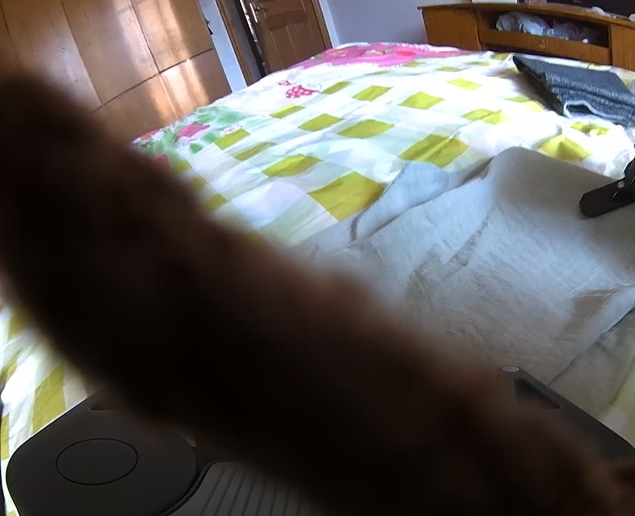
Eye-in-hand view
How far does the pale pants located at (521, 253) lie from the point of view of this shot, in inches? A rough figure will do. approximately 7 inches
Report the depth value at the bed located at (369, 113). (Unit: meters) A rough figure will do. approximately 0.43 meters
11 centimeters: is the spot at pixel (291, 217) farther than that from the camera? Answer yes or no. yes
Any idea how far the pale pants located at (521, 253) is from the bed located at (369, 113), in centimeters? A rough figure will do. approximately 32 centimeters
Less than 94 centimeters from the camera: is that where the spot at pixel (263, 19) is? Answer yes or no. no
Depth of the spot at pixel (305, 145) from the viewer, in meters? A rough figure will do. approximately 0.40 meters
